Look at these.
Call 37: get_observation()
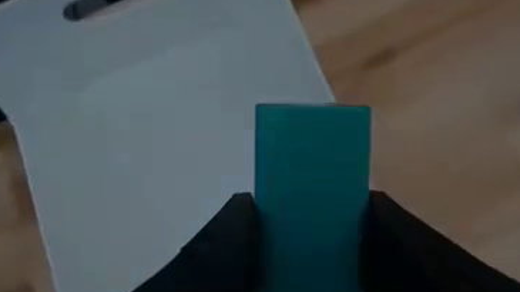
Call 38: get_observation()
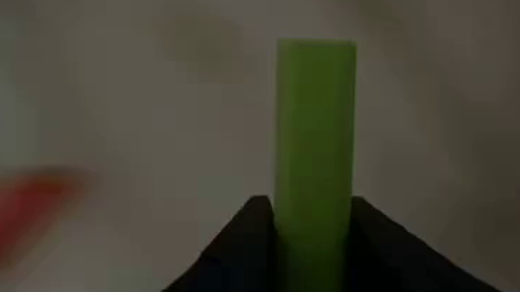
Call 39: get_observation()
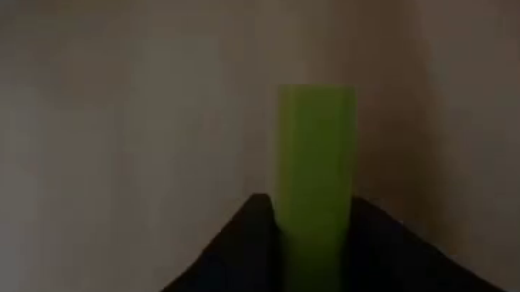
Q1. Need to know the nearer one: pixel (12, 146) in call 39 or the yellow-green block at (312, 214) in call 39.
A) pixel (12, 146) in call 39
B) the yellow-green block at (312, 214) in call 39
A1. B

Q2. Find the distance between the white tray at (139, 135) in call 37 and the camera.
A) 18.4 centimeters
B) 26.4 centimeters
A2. B

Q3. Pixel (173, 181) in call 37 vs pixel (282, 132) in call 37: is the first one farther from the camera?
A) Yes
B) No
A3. A

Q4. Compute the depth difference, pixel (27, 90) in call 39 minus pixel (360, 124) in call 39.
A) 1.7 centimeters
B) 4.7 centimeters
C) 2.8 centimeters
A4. C

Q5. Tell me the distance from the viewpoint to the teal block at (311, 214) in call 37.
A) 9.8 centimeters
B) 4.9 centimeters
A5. A

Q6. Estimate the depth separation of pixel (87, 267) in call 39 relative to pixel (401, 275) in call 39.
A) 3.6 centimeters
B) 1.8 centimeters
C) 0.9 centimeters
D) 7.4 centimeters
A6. D

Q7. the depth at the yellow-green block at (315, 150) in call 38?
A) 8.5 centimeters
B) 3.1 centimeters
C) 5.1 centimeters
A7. A

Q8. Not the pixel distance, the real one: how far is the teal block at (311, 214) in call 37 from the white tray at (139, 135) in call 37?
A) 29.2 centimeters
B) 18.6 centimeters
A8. B

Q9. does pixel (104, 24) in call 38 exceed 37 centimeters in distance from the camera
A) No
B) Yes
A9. A

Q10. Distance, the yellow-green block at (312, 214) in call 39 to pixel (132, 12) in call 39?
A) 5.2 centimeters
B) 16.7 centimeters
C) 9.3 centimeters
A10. C

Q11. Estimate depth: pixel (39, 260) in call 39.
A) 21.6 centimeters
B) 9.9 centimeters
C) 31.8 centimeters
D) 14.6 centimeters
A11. D

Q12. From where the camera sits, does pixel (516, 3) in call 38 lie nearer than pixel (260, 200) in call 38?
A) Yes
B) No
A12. B

